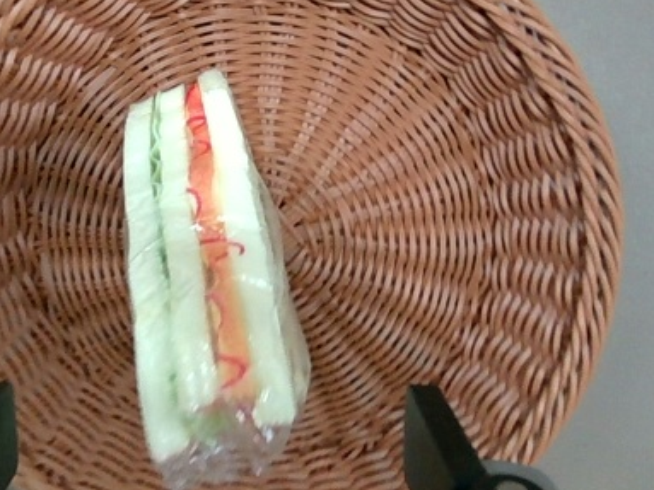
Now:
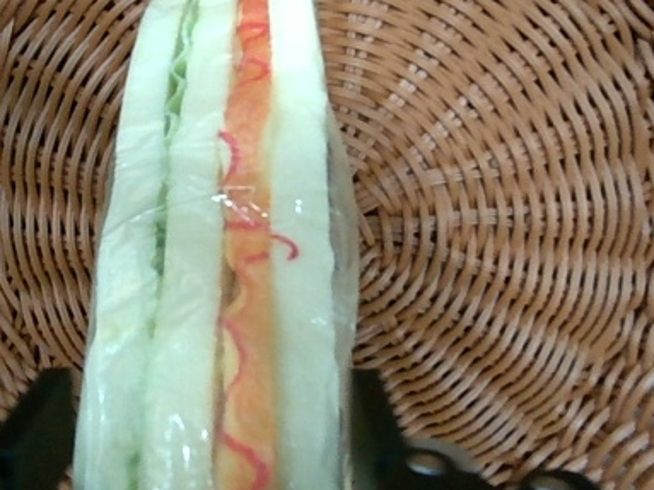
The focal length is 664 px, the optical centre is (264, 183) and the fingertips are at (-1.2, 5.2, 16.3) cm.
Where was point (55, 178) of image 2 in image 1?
[81, 241]
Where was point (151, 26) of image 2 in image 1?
[132, 130]
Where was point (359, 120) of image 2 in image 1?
[277, 164]
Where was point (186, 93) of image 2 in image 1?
[163, 168]
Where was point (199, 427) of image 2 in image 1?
[204, 351]
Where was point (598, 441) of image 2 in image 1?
[484, 350]
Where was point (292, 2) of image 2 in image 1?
[219, 100]
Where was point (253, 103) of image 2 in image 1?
[204, 167]
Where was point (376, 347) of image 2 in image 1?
[321, 315]
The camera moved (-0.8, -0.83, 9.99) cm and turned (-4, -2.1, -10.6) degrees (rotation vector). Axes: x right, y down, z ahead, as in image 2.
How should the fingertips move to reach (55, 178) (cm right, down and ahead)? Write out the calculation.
Match in image 1: (81, 241)
Lens distortion: small
Without the rotation = (81, 241) rotated by (4, 2.1, 10.6) degrees = (104, 162)
Disparity in x = 104 − 55 = 49 px
Pixels from centre = 104 − 264 = -160 px
Depth = (focal length × move right − pixels from centre × move ahead) / disparity = (664 × (-0.8) − (-160) × 9.99) / 49 = (-531.2 − (-1598.4)) / 49 = 1067.2 / 49 = 21.8 cm
Right of the camera = (x − centre x) × depth / focal length = (55 − 264) × 21.8 / 664 = -6.9 cm
Down from the camera = (y − centre y) × depth / focal length = (178 − 183) × 21.8 / 664 = -0.2 cm
From the fingertips = (right, down, depth) − fingertips = (-6.9, -0.2, 21.8) − (-1.2, 5.2, 16.3) = (-5.7, -5.4, 5.5) cm
Is that point where the fingertips would close? no
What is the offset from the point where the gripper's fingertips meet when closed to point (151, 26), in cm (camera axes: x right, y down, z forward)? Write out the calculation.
Match in image 1: (132, 130)
Lens distortion: small
Without the rotation = (132, 130) rotated by (4, 2.1, 10.6) degrees = (172, 62)
Disparity in y = 62 − 26 = 36 px
Pixels from centre = 62 − 183 = -121 px
Depth = (focal length × move down − pixels from centre × move ahead) / disparity = (664 × (-0.83) − (-121) × 9.99) / 36 = (-551.12 − (-1208.79)) / 36 = 657.67 / 36 = 18.3 cm
Right of the camera = (x − centre x) × depth / focal length = (151 − 264) × 18.3 / 664 = -3.1 cm
Down from the camera = (y − centre y) × depth / focal length = (26 − 183) × 18.3 / 664 = -4.3 cm
From the fingertips = (right, down, depth) − fingertips = (-3.1, -4.3, 18.3) − (-1.2, 5.2, 16.3) = (-1.9, -9.5, 2.0) cm
Is that point where the fingertips would close? no
